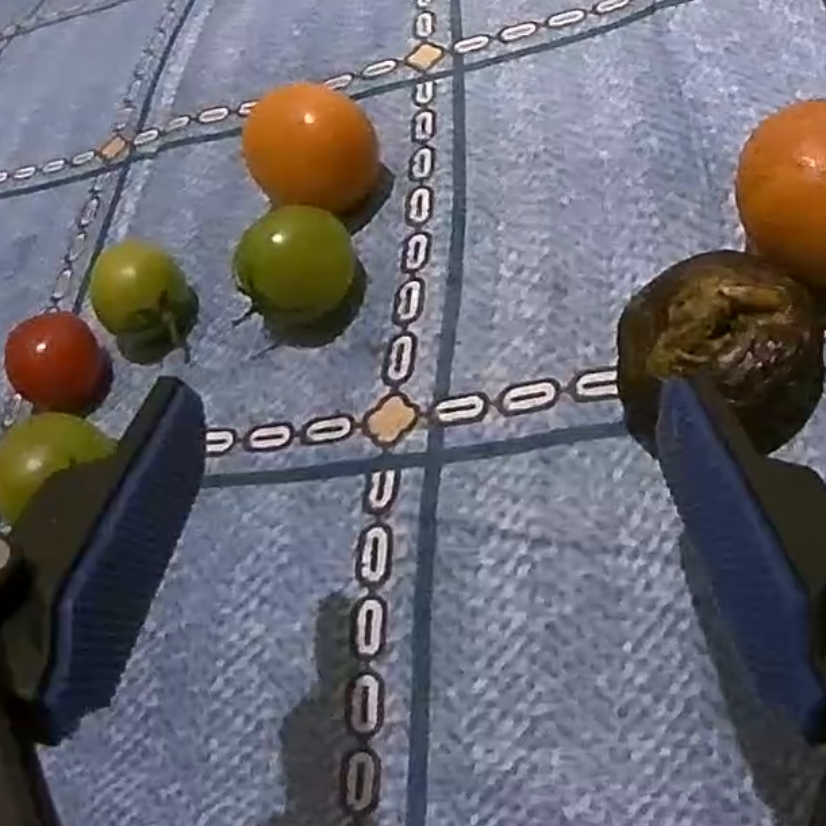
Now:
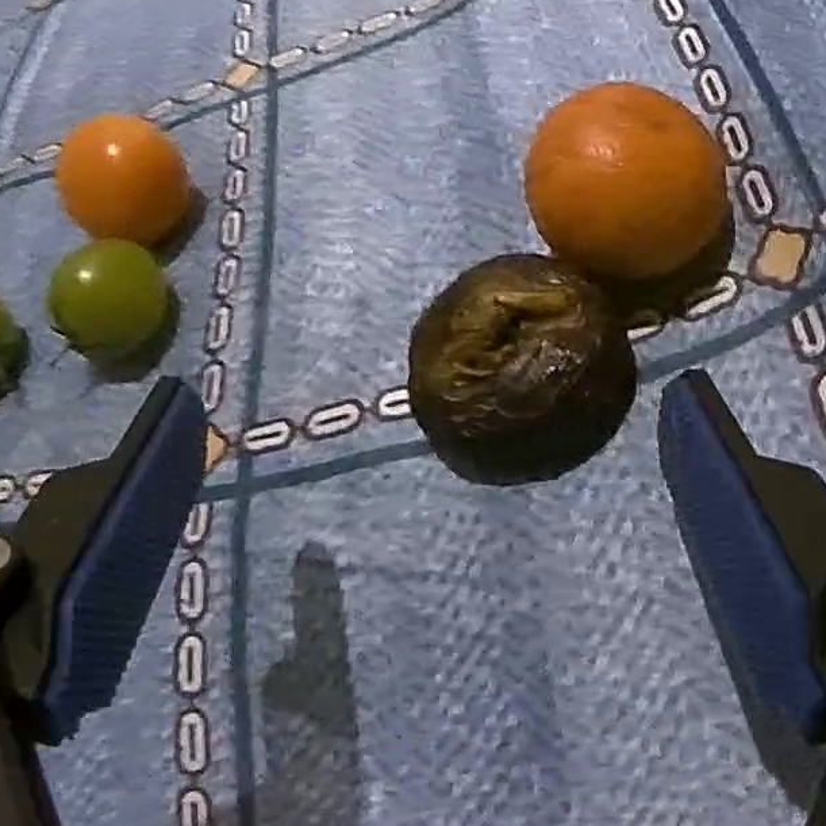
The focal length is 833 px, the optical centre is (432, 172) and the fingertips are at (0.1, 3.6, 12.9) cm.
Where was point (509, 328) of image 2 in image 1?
[729, 320]
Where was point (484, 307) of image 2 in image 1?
[707, 298]
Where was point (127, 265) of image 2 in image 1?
[320, 233]
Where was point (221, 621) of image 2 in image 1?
[404, 586]
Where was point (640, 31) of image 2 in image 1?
[825, 53]
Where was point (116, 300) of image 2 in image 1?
[308, 266]
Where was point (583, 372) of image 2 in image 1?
[792, 365]
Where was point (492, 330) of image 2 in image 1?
[714, 320]
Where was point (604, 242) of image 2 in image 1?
[815, 248]
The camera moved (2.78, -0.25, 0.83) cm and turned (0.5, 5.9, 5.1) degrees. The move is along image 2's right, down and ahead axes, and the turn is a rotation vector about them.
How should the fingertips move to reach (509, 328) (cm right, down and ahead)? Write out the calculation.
Same point in image 1: (729, 320)
Lens distortion: too large to triangulate
Depth ≈ 13.9 cm
Right of the camera = (x - centre x) * depth / focal length = (509 - 432) * 13.9 / 833 = 1.3 cm
Down from the camera = (y - centre y) * depth / focal length = (328 - 172) * 13.9 / 833 = 2.6 cm
From the fingertips = (right, down, depth) - fingertips = (1.3, 2.6, 13.9) - (0.1, 3.6, 12.9) = (1.2, -1.0, 1.0) cm
Is that point where the fingertips would close? maybe
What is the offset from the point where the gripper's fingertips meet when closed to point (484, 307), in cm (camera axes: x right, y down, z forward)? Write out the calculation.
Same point in image 1: (707, 298)
Lens distortion: too large to triangulate
Depth ≈ 14.1 cm
Right of the camera = (x - centre x) * depth / focal length = (484 - 432) * 14.1 / 833 = 0.9 cm
Down from the camera = (y - centre y) * depth / focal length = (307 - 172) * 14.1 / 833 = 2.3 cm
From the fingertips = (right, down, depth) - fingertips = (0.9, 2.3, 14.1) - (0.1, 3.6, 12.9) = (0.8, -1.3, 1.2) cm
Is that point where the fingertips would close? maybe
